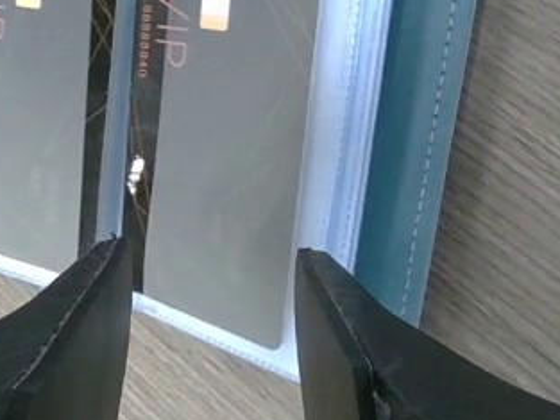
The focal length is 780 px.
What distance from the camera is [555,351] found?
177mm

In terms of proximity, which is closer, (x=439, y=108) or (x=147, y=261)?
(x=439, y=108)

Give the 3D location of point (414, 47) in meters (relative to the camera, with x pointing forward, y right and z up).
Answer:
(0.171, 0.029, 0.036)

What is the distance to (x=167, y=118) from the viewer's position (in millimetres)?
186

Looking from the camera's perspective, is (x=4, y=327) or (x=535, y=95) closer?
(x=4, y=327)

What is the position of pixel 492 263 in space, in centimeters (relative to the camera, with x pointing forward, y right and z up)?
(17.8, 4.7, -1.2)

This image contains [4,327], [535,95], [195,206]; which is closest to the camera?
[4,327]

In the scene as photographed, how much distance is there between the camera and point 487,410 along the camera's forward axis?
73mm

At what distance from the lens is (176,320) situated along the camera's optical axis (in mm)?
195

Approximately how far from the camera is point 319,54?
0.550 feet

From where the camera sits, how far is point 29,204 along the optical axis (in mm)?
207

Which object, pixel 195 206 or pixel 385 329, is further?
pixel 195 206

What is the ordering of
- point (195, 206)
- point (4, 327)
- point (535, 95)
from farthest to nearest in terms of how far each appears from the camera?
point (195, 206) → point (535, 95) → point (4, 327)

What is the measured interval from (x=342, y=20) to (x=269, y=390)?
0.321 ft

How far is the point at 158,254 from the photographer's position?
0.635 feet

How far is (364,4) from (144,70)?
5.7 centimetres

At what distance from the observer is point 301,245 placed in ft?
0.58

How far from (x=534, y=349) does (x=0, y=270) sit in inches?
5.58

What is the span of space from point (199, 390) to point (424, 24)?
11.3cm

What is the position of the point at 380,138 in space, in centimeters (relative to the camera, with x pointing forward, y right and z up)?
(17.5, 2.2, 1.6)

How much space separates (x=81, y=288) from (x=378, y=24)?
0.09 meters

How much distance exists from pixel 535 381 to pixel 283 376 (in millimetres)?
61

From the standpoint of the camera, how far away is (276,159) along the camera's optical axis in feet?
0.58
